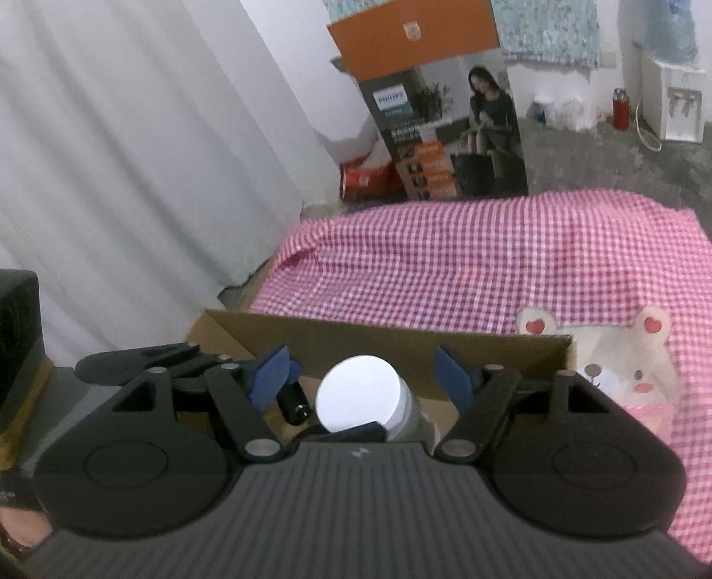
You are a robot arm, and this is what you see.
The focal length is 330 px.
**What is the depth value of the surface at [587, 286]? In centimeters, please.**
25.7 cm

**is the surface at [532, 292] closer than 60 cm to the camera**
Yes

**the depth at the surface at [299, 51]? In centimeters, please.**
114.9 cm

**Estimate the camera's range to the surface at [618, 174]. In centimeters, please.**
89.8 cm

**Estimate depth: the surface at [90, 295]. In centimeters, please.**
80.3 cm

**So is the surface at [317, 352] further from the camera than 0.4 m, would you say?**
No

